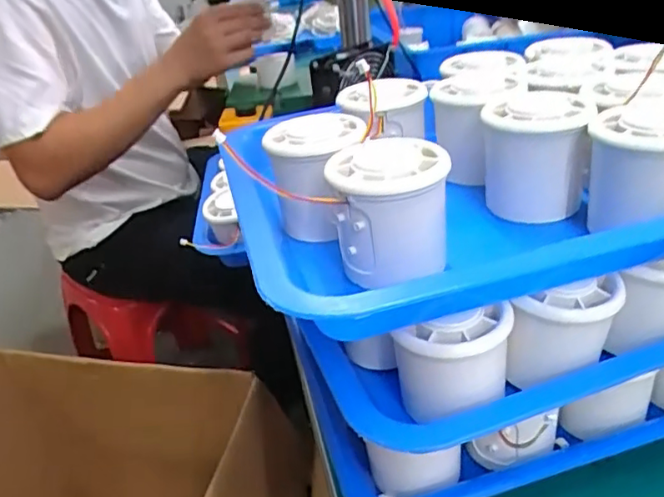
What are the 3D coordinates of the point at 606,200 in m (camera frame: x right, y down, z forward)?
(0.136, -0.024, 0.292)

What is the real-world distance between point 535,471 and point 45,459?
95.0 centimetres

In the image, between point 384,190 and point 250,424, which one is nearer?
point 384,190

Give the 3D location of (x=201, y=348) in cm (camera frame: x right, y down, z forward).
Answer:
(-36.1, 27.6, 163.5)

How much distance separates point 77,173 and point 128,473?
0.53m

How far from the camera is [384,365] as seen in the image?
1.061ft

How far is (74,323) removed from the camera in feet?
4.06

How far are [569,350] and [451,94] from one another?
0.567 ft

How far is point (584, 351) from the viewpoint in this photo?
28.3cm

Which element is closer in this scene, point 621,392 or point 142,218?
point 621,392

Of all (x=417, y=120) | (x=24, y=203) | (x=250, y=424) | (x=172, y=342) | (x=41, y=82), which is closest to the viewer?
(x=417, y=120)

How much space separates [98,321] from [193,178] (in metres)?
0.35

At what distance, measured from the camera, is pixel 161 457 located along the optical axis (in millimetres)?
962

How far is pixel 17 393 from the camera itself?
0.99 meters

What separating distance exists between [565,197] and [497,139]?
0.05 meters

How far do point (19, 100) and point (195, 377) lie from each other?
46.0 centimetres

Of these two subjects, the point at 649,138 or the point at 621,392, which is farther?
the point at 621,392

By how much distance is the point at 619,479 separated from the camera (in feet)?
1.06

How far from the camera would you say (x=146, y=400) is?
0.95 m

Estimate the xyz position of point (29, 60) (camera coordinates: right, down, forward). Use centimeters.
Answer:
(-38.2, -23.8, 74.7)

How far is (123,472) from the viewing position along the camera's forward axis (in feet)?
3.29

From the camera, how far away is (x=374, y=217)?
0.26 meters

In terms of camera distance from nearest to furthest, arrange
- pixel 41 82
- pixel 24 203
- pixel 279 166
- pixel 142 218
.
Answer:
pixel 279 166 → pixel 41 82 → pixel 142 218 → pixel 24 203
